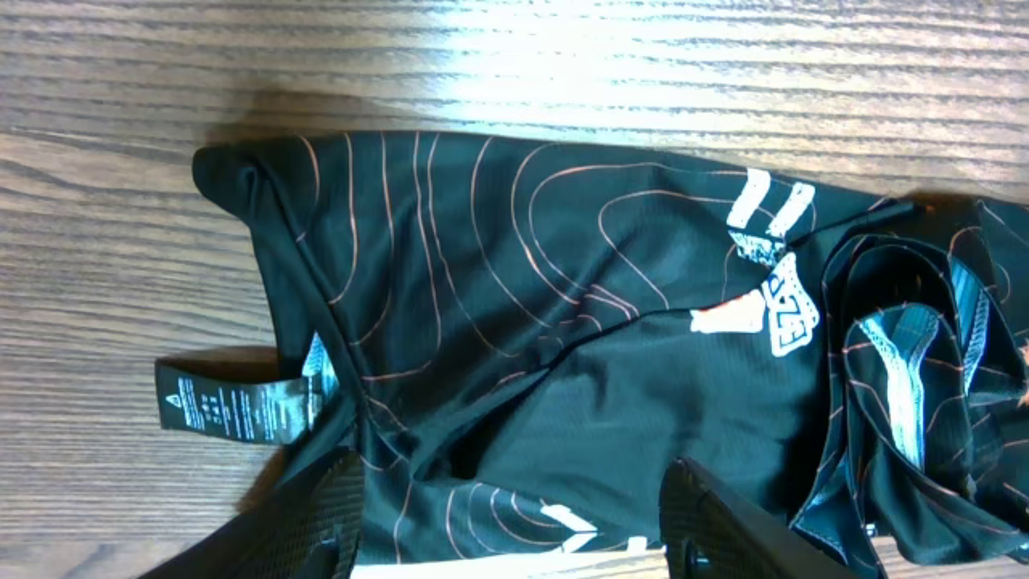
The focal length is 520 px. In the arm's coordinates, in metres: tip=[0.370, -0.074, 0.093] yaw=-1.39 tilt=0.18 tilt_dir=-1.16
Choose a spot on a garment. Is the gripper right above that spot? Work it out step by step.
Garment: at (595, 312)
Going straight down, the gripper lands at: (471, 302)
Error right in the picture ≈ 0.043 m
Error up in the picture ≈ -0.010 m
Picture right, in the arm's axes = (cos(yaw), sin(yaw)) = (cos(-1.39), sin(-1.39)) = (0.180, -0.984)
Picture up, in the arm's axes = (-sin(yaw), cos(yaw)) = (0.984, 0.180)
Move = error right × picture right + error up × picture up = 0.043 × (0.180, -0.984) + (-0.010) × (0.984, 0.180) = (-0.002, -0.044) m
Target = tip + move = (0.370, -0.074) + (-0.002, -0.044) = (0.368, -0.118) m
Distance to move = √((-0.002)² + (-0.044)²) = 0.044 m
Lined up (within 0.02 m)? 0.044 ≥ 0.02, so no
